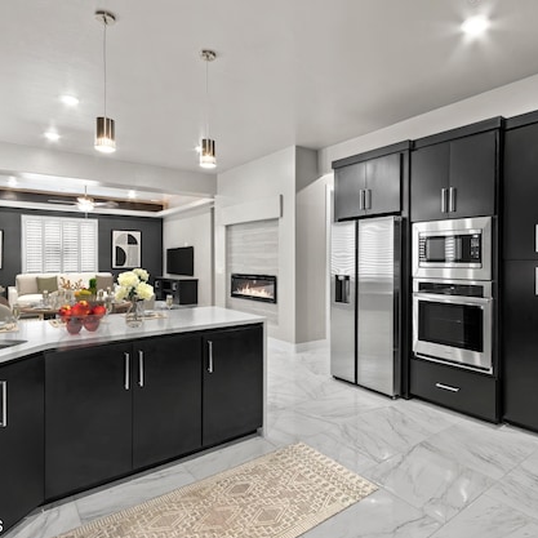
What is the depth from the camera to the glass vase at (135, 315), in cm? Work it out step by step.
Opposite edges: (135, 300), (134, 327)
Actual size parallel to the image plane ≈ 19.0 cm
Size in pixels = √((135 − 134)² + (327 − 300)²) = 27 px
Focal length ≈ 410 px
Distance from the camera = focal length × actual size ÷ size in pixels = 410 × 19.0 ÷ 27 = 288.5 cm
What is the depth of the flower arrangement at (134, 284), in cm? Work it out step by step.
Opposite edges: (113, 293), (154, 293)
Actual size parallel to the image plane ≈ 27.9 cm
Size in pixels = 154 − 113 = 41 px
Distance from the camera = focal length × actual size ÷ size in pixels = 410 × 27.9 ÷ 41 = 279.0 cm
